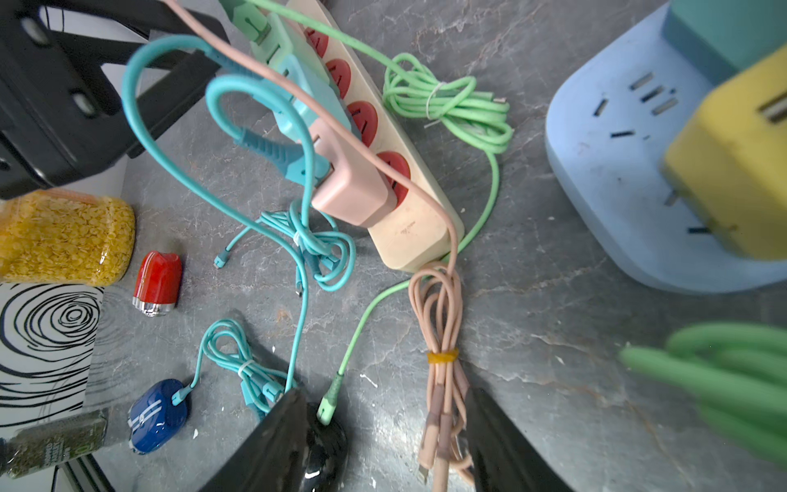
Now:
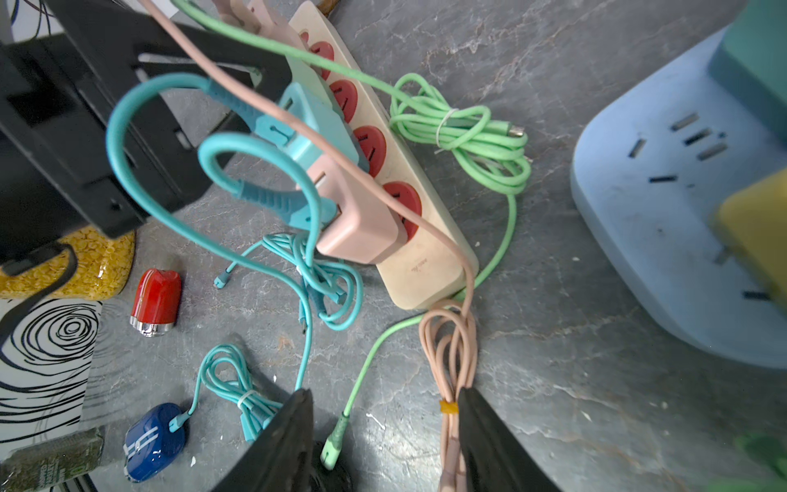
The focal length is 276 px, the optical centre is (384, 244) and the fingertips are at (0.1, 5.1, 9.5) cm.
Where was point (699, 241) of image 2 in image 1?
[653, 186]
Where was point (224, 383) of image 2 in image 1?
[225, 355]
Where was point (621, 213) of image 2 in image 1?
[587, 166]
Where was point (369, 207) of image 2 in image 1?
[360, 167]
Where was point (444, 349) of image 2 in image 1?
[431, 306]
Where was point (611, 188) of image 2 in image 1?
[579, 144]
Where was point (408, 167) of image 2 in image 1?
[398, 137]
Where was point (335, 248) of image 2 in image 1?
[328, 203]
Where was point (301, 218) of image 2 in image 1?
[296, 171]
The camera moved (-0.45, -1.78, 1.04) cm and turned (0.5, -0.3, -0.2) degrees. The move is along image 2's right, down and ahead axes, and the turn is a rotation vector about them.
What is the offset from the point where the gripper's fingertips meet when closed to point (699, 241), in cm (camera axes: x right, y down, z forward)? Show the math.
In image 1: (653, 186)
Lens distortion: small, but non-square pixels can throw off triangulation
Estimated depth ≈ 9.1 cm
Right of the camera = (x − centre x) × depth / focal length = (699 − 384) × 9.1 / 276 = 10.4 cm
Down from the camera = (y − centre y) × depth / focal length = (241 − 244) × 9.1 / 276 = -0.1 cm
From the fingertips = (right, down, depth) − fingertips = (10.4, -0.1, 9.1) − (0.1, 5.1, 9.5) = (10.3, -5.2, -0.4) cm
If I closed now, would that point be between the fingertips? no
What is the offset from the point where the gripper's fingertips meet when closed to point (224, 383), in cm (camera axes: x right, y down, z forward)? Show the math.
In image 1: (225, 355)
Lens distortion: small
With the camera's turn undone = (225, 355) rotated by (-0.5, 0.3, 0.2) degrees = (226, 357)
Shift in y = 357 − 383 = -26 px
Pixels from centre = 357 − 244 = 113 px
Depth = (focal length × move down − pixels from centre × move ahead) / shift = (276 × (-1.78) − 113 × 1.04) / (-26) = (-491.28 − 117.52) / (-26) = -608.8 / (-26) = 23.4 cm
Right of the camera ≈ -13.6 cm
Down from the camera ≈ 11.0 cm
From the fingertips = (right, down, depth) − fingertips = (-13.6, 11.0, 23.4) − (0.1, 5.1, 9.5) = (-13.7, 5.9, 13.9) cm
If I closed now, would that point be between the fingertips? no
